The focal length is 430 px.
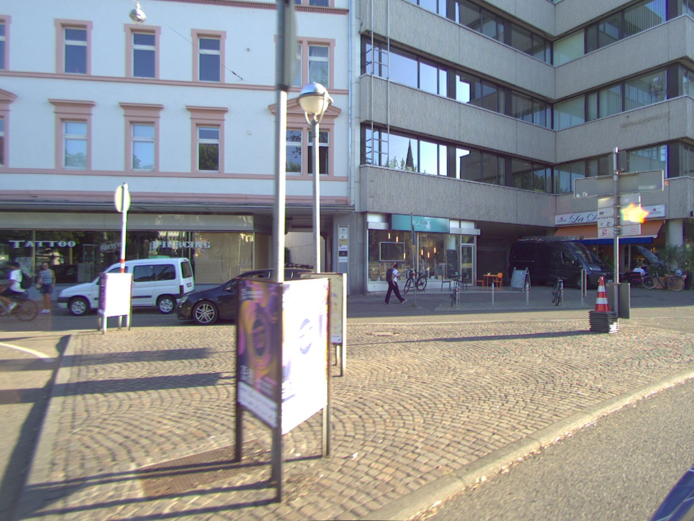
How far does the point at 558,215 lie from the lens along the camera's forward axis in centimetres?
2656

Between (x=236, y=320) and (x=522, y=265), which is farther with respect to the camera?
(x=522, y=265)

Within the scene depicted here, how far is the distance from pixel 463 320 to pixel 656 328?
13.8ft

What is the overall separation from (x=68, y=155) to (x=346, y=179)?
11743 millimetres

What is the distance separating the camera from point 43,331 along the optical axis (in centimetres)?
1023

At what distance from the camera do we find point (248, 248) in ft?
61.8

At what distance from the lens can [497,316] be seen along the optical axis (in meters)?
12.2

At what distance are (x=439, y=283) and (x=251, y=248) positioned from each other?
9365 mm

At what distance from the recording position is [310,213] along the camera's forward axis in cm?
1930

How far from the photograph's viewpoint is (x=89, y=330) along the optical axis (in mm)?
9486

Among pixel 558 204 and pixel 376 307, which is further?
pixel 558 204

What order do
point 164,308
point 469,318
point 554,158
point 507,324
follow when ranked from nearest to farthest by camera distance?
point 507,324 < point 469,318 < point 164,308 < point 554,158

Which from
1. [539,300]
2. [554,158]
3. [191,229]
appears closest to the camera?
[539,300]

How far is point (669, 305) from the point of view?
15258 mm

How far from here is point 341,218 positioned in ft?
63.0

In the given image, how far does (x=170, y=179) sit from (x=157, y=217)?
5.44 feet

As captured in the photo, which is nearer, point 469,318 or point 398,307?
point 469,318

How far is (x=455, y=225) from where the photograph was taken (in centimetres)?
2216

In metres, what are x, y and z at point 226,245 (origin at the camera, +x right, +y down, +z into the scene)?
(-5.21, -0.62, 18.74)

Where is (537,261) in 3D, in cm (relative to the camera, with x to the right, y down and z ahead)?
(1077, 5, 2407)

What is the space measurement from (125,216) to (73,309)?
6112mm

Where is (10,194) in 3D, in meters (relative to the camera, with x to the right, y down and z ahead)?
(-13.68, -2.59, 17.79)

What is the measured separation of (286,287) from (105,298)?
8.22 meters
